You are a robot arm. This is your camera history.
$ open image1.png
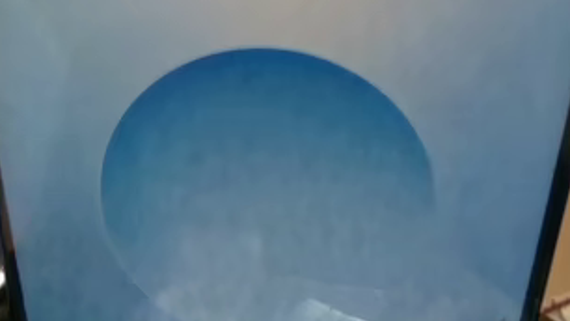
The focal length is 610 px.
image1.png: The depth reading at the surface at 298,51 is 70 millimeters.
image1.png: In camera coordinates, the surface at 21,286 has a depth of 85 millimeters.
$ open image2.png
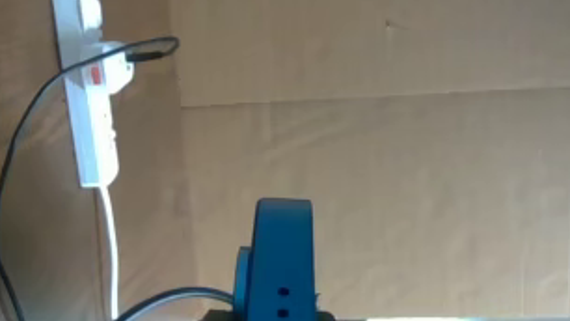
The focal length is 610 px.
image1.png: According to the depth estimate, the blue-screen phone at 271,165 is 76 millimeters from the camera.
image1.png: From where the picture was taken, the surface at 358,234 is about 81 millimeters away.
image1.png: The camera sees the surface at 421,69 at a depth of 71 millimeters.
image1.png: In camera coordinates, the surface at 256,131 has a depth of 74 millimeters.
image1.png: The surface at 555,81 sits 71 millimeters from the camera.
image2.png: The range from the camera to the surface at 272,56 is 1002 millimeters.
